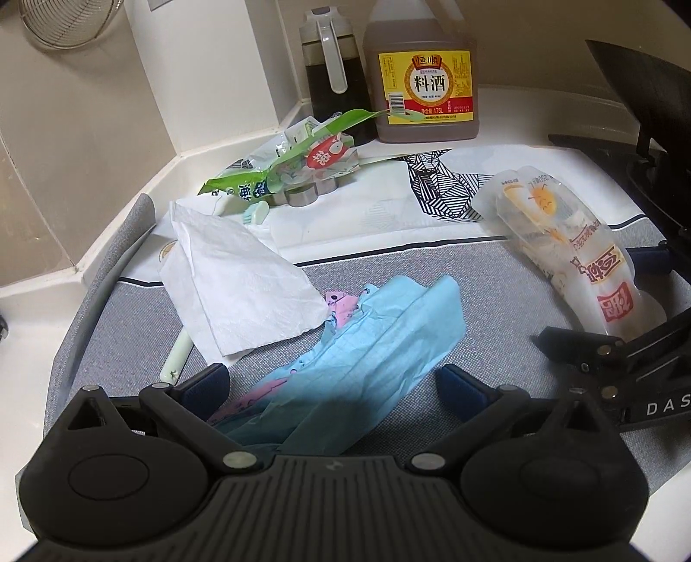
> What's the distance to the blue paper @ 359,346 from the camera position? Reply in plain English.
Estimated at 13.8 cm.
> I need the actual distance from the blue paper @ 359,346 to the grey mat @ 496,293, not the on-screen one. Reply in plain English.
About 9.6 cm, straight-line.
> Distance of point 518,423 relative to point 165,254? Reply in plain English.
Looks like 29.9 cm.
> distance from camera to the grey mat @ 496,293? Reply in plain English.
17.6 cm, roughly.
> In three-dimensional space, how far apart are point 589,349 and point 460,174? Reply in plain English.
Straight line: 20.3 cm.
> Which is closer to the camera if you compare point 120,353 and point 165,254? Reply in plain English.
That's point 120,353.
